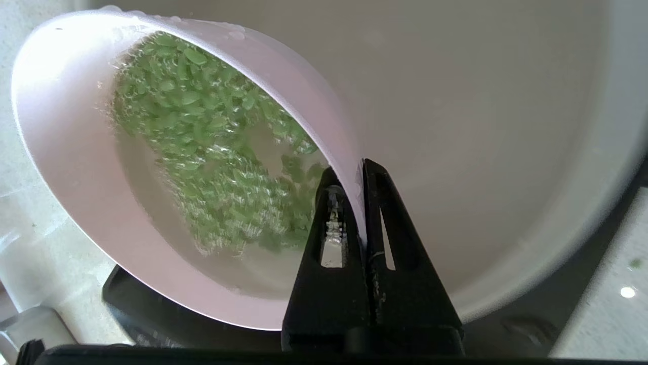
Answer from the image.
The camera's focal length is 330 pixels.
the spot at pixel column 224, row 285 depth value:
19.0 cm.
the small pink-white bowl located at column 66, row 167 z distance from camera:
15.6 cm.
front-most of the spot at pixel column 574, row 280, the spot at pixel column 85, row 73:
The spot at pixel column 85, row 73.
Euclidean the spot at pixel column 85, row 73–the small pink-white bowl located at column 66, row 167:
4.8 cm.
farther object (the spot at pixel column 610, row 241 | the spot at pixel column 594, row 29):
The spot at pixel column 610, row 241.
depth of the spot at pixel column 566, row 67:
24.2 cm.
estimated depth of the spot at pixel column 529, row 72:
24.4 cm.
